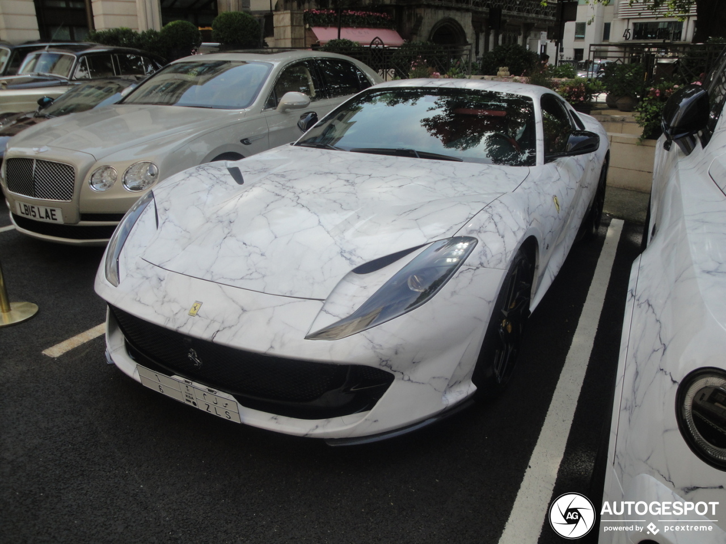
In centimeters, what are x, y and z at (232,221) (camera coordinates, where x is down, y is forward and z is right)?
(-22, 248, -58)

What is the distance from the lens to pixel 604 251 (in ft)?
15.8

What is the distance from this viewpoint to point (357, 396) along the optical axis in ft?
6.64

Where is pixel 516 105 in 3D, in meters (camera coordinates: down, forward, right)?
(-1.02, 3.46, 0.94)

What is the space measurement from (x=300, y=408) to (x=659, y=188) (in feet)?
7.35

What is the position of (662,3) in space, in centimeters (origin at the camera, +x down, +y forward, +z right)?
(-589, 1234, 656)

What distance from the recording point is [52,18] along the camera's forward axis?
75.7 ft

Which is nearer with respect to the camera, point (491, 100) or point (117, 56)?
point (491, 100)

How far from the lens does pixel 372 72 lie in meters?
6.68

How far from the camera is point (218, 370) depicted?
210 centimetres

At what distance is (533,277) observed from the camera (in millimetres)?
2799

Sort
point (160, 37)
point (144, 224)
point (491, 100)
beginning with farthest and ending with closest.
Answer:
point (160, 37), point (491, 100), point (144, 224)

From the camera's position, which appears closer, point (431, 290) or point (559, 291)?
point (431, 290)

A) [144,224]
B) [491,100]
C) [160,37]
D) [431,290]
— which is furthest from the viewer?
[160,37]

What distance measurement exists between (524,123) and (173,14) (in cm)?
2630

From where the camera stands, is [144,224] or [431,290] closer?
[431,290]

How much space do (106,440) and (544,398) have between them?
6.51 feet

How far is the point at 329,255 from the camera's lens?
7.20 feet

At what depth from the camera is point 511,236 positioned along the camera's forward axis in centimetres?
238

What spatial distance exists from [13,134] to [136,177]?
3.14 meters

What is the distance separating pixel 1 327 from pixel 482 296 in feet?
9.25

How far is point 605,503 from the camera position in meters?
1.44

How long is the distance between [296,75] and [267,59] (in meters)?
0.31
